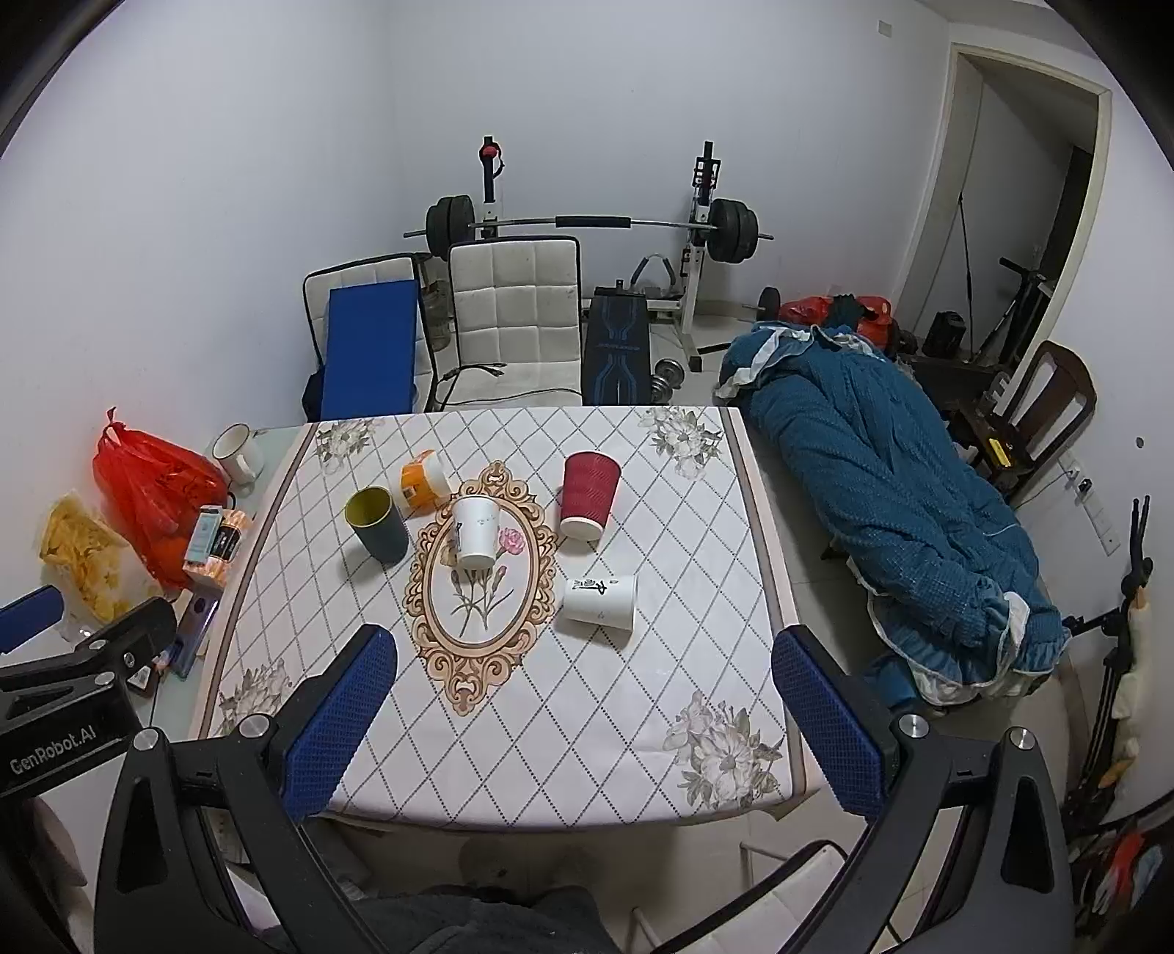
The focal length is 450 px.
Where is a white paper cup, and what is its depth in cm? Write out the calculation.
Location: (475, 530)
Opposite edges: (476, 494), (476, 575)
Span in pixels = 575 - 494 = 81 px
Real span ≈ 11.3 cm
Distance from the camera = focal length × real span / span in pixels = 450 × 11.3 / 81 = 62.8 cm
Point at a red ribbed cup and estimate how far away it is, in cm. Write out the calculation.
Location: (589, 485)
Opposite edges: (580, 541), (595, 451)
Span in pixels = √((595 - 580)² + (541 - 451)²) = 91 px
Real span ≈ 13.3 cm
Distance from the camera = focal length × real span / span in pixels = 450 × 13.3 / 91 = 65.8 cm
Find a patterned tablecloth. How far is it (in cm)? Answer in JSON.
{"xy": [558, 705], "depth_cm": 51.5}
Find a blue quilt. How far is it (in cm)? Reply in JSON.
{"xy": [888, 500], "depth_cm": 111.7}
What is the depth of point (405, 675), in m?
0.530
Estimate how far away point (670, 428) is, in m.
0.815
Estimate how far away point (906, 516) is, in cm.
105.5
